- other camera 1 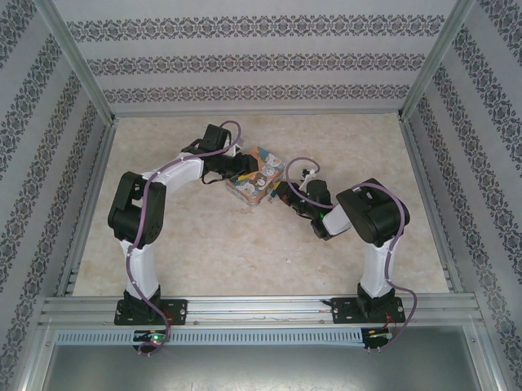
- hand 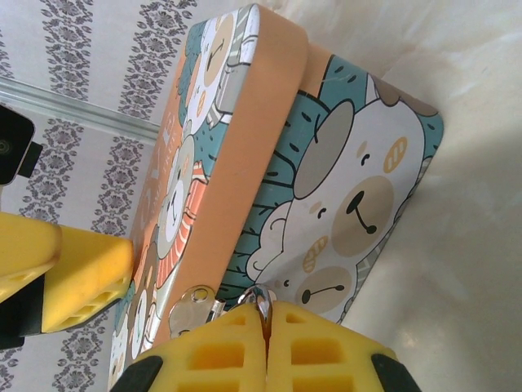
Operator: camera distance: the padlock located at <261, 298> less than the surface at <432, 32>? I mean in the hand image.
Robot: yes
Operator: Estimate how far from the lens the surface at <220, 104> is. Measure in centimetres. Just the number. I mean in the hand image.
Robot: 8.3
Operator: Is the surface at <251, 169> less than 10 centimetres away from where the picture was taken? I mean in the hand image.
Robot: yes
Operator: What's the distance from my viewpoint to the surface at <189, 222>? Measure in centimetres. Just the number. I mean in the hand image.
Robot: 8.7
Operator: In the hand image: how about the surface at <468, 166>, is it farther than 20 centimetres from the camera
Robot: no
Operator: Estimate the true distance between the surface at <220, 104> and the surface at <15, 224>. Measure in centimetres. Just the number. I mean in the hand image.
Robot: 9.0
